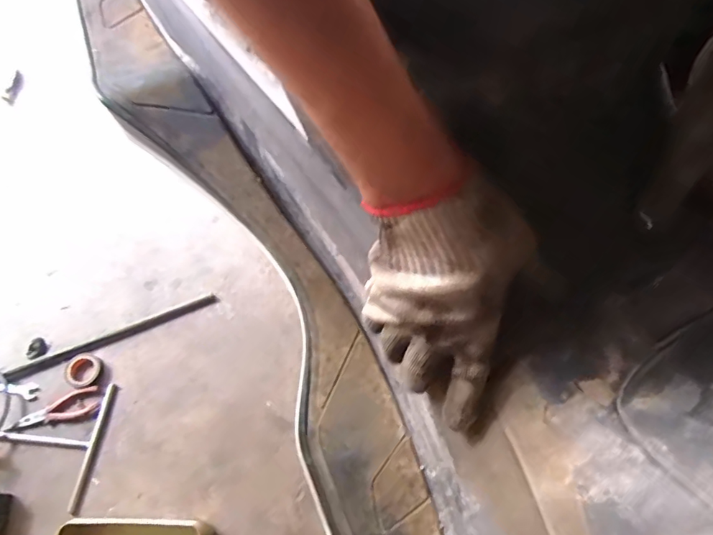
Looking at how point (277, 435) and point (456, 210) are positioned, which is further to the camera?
point (277, 435)

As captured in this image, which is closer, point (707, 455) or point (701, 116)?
point (707, 455)

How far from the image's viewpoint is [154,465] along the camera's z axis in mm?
780

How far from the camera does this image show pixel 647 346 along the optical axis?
1.006 ft

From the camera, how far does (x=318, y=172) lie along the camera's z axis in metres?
0.38

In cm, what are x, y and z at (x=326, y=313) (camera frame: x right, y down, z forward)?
(-3.1, 4.8, 50.1)

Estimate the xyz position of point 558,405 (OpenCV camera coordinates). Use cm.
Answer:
(12.6, 8.6, 30.2)

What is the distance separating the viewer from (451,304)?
0.29 metres

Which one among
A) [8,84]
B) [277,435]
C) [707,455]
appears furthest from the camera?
[8,84]

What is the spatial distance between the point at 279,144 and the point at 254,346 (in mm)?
539

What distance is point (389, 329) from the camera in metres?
0.34

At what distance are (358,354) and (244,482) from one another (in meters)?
0.41

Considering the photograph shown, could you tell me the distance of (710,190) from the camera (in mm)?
322

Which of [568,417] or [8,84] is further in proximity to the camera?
[8,84]

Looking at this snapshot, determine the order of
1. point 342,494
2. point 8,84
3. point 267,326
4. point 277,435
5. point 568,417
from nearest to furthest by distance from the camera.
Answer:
point 568,417, point 342,494, point 277,435, point 267,326, point 8,84

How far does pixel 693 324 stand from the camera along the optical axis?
309 mm

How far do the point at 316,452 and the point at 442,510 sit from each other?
0.431 ft

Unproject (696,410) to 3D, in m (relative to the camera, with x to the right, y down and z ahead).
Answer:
(0.186, 0.078, 0.265)

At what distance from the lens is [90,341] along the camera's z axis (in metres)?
0.88

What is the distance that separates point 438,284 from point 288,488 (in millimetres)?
601

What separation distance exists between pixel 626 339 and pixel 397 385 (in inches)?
9.05

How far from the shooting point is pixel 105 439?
0.80 meters

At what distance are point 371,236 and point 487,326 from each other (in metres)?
0.11
